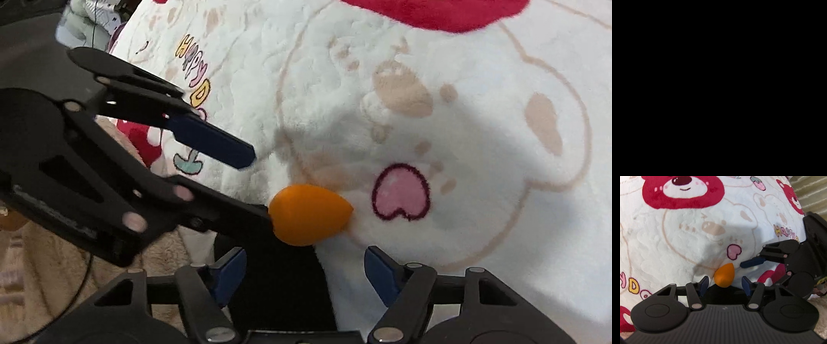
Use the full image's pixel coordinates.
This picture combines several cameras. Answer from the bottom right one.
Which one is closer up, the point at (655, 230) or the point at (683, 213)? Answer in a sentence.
The closer one is the point at (655, 230).

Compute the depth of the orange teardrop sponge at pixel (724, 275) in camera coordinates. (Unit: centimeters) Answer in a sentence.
The orange teardrop sponge at pixel (724, 275) sits about 17.9 cm away.

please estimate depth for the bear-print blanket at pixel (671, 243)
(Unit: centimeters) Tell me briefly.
Maybe 16.3 cm.

